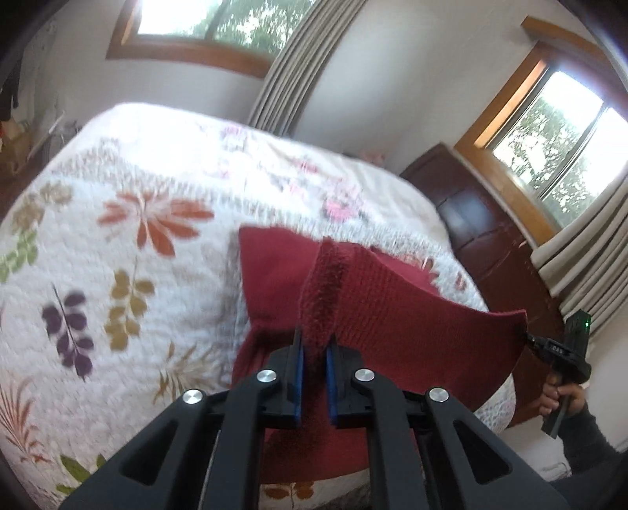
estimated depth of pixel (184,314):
0.272 m
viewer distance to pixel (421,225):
1.144 m
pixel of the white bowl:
no white bowl visible
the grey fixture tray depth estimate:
not in frame
